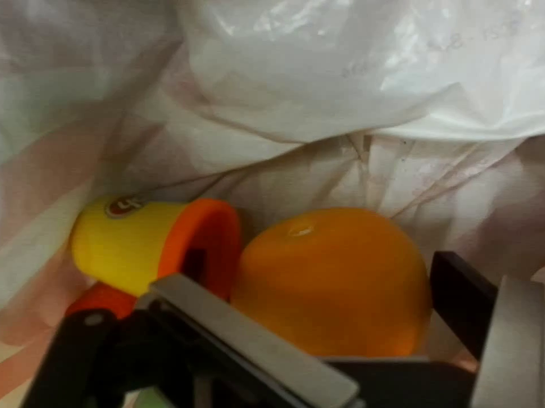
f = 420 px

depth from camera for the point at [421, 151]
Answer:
around 18.5 cm
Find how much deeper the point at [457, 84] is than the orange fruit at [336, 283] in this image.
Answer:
around 2.2 cm
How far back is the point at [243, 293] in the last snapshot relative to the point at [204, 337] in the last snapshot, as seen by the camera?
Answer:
around 6.5 cm
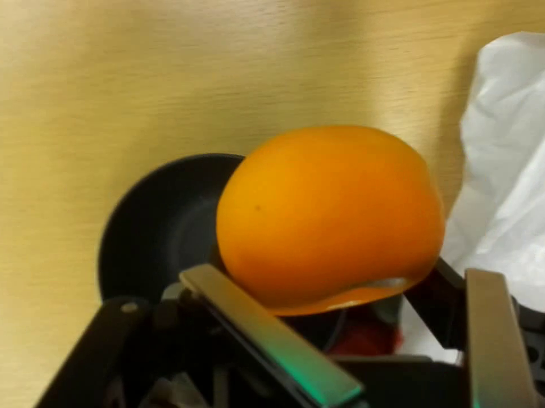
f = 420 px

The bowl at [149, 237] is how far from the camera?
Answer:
around 31.7 cm
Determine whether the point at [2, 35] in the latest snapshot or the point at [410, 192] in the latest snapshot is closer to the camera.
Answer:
the point at [410, 192] in the latest snapshot
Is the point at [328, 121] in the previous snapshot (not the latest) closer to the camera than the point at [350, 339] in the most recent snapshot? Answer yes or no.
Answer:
yes
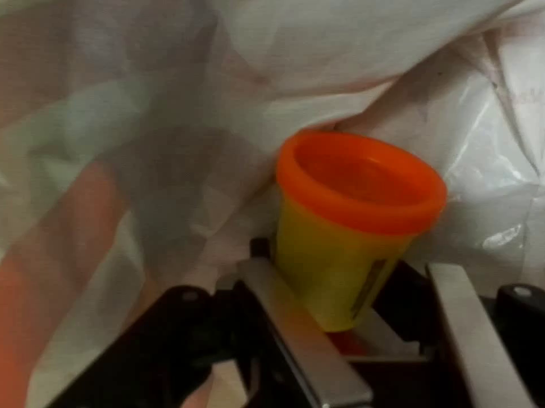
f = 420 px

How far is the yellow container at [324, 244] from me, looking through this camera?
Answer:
around 11.5 cm
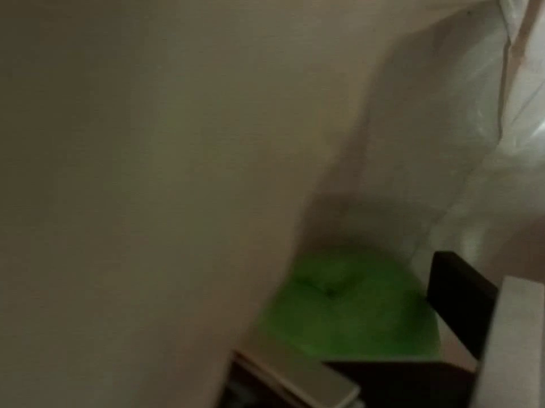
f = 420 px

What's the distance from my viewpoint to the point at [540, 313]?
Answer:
around 11.7 cm
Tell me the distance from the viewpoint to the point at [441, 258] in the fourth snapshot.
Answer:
around 15.9 cm
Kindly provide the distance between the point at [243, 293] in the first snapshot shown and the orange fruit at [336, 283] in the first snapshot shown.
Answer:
around 3.5 cm
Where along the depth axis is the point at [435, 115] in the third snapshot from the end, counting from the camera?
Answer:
around 32.6 cm
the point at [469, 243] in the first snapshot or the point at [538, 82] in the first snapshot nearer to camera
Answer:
the point at [538, 82] in the first snapshot
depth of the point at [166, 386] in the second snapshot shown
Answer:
around 10.8 cm
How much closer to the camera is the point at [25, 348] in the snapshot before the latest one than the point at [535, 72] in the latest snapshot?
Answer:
2.1 cm
